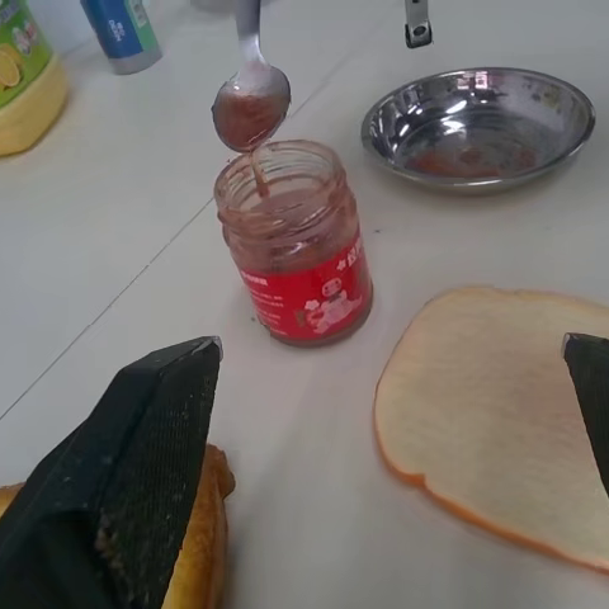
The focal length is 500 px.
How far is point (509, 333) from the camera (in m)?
0.211
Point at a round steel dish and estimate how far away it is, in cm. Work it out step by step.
Pixel: (476, 130)
Edge pixels: (362, 130), (591, 130)
Size in pixels = 591 - 362 = 229 px
True size: about 13.9 cm
Depth = focal length * true size / size in pixels = 500 * 13.9 / 229 = 30.3 cm
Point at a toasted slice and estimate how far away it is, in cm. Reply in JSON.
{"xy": [480, 425], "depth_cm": 18.5}
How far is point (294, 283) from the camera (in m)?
0.204
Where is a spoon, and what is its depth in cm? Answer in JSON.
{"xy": [251, 104], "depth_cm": 18.1}
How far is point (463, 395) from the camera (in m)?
0.194
